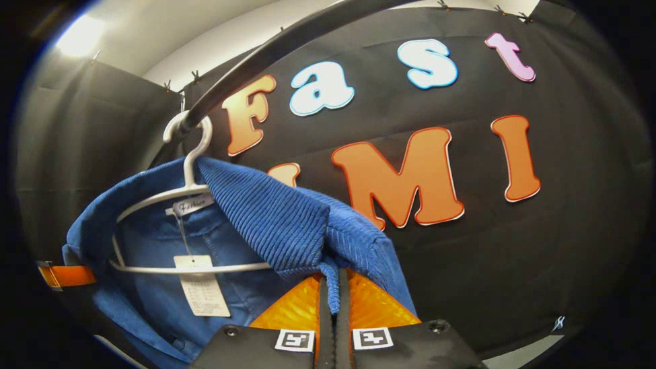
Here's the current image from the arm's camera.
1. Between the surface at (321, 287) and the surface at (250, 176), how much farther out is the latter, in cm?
~6 centimetres
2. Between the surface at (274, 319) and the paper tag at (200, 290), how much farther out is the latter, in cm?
~10 centimetres
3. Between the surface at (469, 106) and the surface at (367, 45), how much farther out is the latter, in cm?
~13 centimetres
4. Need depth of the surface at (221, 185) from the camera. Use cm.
~17 centimetres
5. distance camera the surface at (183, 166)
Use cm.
~19 centimetres
